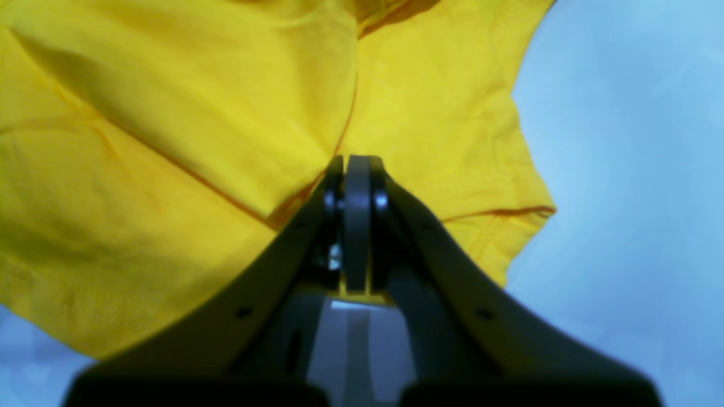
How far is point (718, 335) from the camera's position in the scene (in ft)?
0.470

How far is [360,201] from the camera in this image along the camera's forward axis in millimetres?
91

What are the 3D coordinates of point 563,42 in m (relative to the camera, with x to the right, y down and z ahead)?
(0.099, -0.080, 0.152)

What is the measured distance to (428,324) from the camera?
0.071 meters

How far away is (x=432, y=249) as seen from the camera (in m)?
0.075

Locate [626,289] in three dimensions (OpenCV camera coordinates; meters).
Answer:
(0.125, 0.040, 0.145)

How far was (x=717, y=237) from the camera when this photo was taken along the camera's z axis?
14.6cm

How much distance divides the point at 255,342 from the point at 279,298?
0.41 inches

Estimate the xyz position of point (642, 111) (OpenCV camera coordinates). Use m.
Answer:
(0.136, -0.045, 0.149)

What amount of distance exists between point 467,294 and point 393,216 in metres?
0.034

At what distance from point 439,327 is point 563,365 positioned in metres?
0.023

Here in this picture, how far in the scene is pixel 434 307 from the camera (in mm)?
67

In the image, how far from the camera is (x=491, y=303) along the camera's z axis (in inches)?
2.38

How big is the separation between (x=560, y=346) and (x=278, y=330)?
0.050 m

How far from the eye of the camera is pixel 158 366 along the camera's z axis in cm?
4.6

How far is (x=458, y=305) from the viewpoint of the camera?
0.194 feet

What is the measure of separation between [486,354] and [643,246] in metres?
0.150
